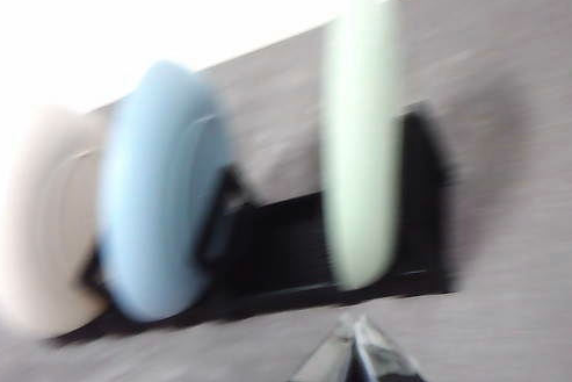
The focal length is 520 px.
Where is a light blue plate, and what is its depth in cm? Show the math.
Pixel: (166, 158)
Edges: (138, 320), (182, 68)
Size in the image = √((182 - 138)² + (320 - 68)²) = 256 px
Physical size ≈ 17.9 cm
Depth = focal length × physical size / size in the image = 520 × 17.9 / 256 = 36.4 cm
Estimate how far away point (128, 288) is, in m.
0.34
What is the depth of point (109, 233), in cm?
31.4
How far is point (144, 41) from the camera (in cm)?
79.6
